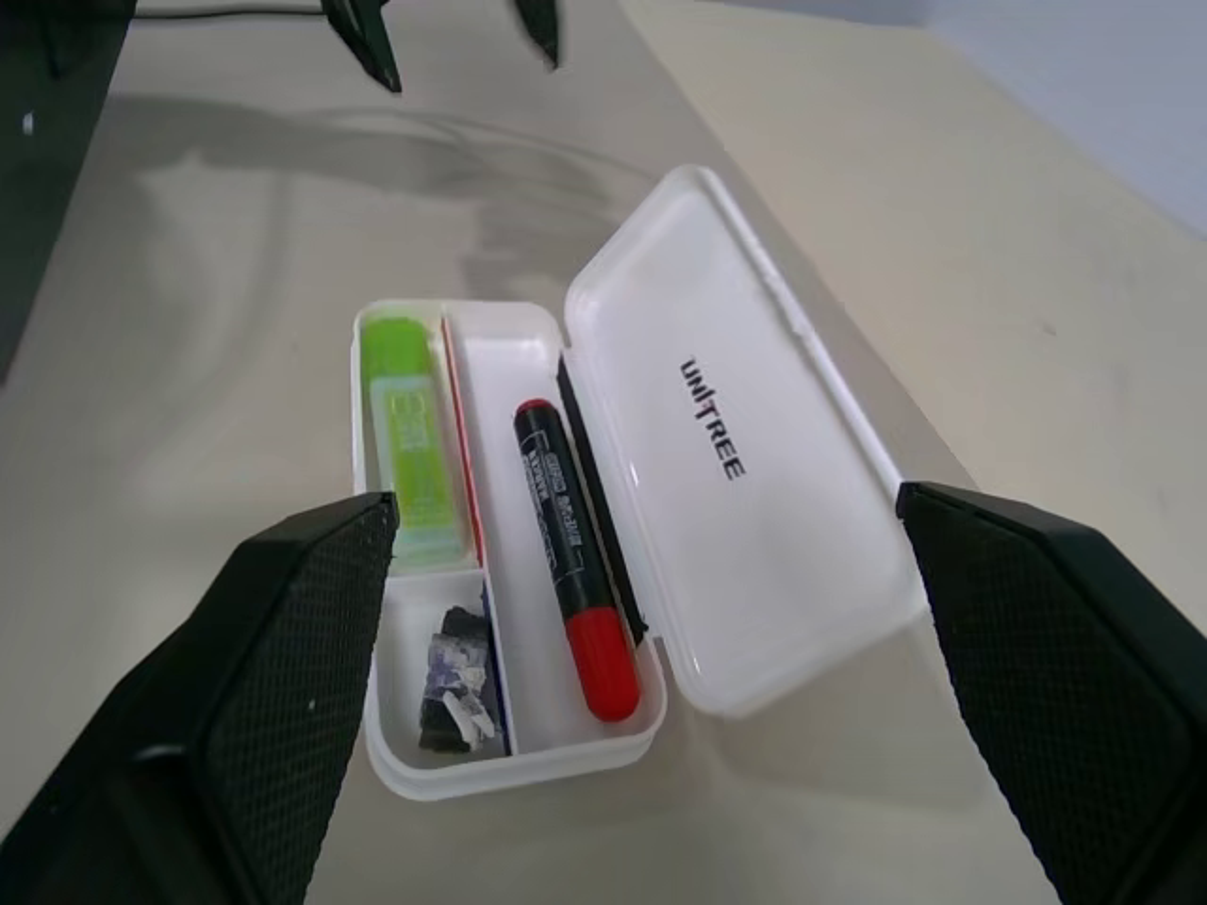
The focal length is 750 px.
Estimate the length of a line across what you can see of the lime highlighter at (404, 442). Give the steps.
Real span ≈ 2.4 cm
Endpoints: (376, 448), (443, 436)
Span in the image = √((443 − 376)² + (448 − 436)²) = 68 px
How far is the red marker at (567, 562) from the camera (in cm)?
25.5
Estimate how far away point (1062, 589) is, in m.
0.068
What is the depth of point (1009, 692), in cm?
7.5
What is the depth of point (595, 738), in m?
0.236
